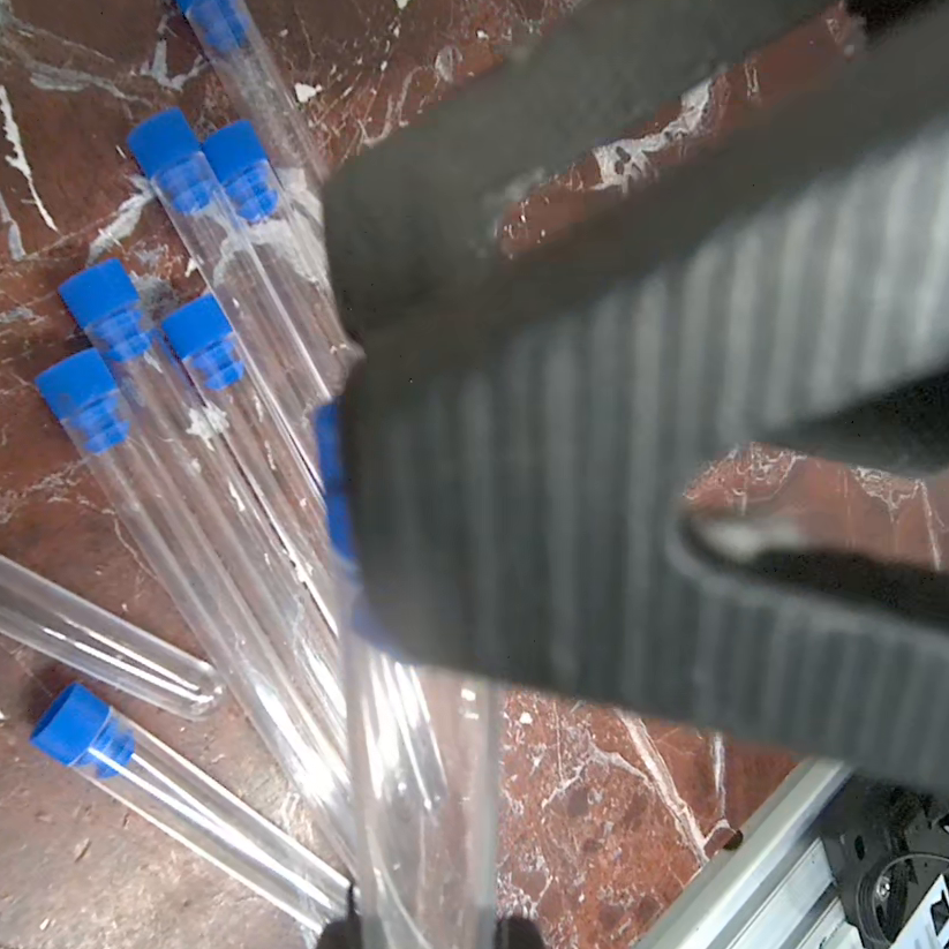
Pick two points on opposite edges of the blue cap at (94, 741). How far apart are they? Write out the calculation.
Physical size ≈ 2.2 cm
Opposite edges: (49, 708), (127, 765)
Size in the image = √((127 - 49)² + (765 - 708)²) = 97 px
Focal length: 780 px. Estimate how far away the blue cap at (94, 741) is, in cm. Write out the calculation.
Depth = focal length × physical size / size in the image = 780 × 2.2 / 97 = 17.7 cm
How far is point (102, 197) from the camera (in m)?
0.194
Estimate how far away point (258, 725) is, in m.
0.211
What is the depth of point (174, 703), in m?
0.199
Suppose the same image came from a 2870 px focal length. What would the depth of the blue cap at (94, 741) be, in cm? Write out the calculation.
Depth = focal length × physical size / size in the image = 2870 × 2.2 / 97 = 65.1 cm
